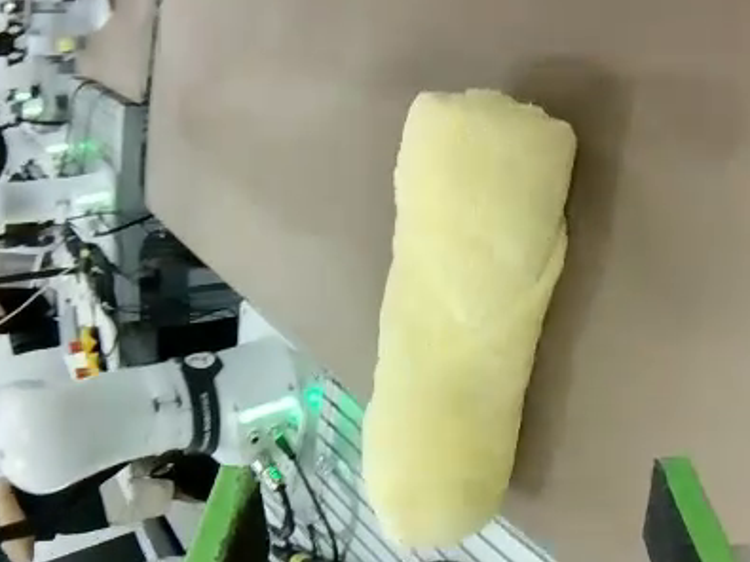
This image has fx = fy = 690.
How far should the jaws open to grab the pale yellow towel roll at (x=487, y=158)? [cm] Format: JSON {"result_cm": 7.5}
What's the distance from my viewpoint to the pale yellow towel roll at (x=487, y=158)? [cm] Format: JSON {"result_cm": 28.8}
